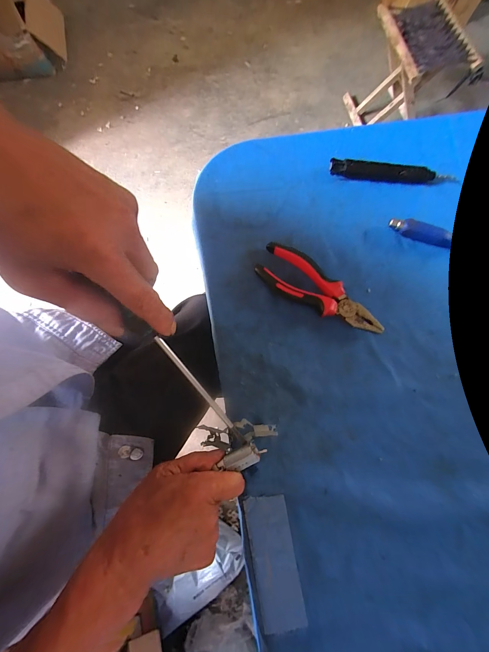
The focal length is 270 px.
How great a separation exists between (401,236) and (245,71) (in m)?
1.324

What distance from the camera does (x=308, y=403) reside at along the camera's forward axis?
294mm

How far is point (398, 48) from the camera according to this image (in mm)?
847

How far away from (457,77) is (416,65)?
0.623 feet

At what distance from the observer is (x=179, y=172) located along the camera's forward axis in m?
1.094

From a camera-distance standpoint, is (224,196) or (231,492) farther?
(224,196)

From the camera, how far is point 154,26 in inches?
51.17

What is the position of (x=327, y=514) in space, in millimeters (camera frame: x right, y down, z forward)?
(84, 190, 270)

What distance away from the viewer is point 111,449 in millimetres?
316

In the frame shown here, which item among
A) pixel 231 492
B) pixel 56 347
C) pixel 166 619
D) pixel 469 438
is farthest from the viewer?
pixel 166 619

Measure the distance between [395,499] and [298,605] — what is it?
0.137m

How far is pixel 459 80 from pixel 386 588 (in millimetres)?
1406

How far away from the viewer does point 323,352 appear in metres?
0.310

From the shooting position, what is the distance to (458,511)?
0.272 meters

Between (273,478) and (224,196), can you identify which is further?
(224,196)

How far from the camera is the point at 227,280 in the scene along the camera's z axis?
0.326 m

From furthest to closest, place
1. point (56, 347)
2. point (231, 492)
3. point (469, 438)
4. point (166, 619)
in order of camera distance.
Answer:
point (166, 619) > point (56, 347) > point (469, 438) > point (231, 492)

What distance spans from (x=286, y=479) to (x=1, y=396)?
29.3cm

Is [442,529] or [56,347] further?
[56,347]

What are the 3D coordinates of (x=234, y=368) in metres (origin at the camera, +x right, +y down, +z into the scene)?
(-0.011, 0.048, 0.303)

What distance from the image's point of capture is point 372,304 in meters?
0.326

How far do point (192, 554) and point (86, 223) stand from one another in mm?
272

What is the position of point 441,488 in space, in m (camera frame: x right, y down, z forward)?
(0.204, 0.168, 0.277)
